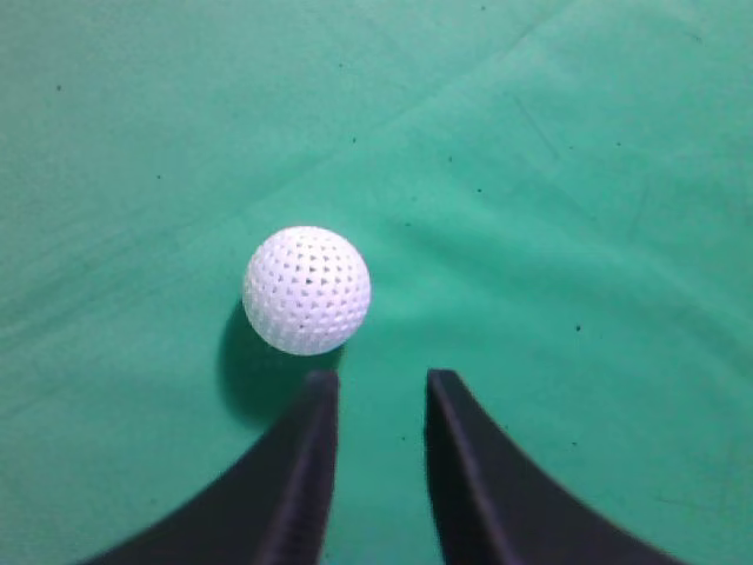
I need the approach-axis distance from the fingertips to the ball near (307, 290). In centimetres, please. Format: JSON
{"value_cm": 5.1}
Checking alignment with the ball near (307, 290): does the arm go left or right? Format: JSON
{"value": "left"}
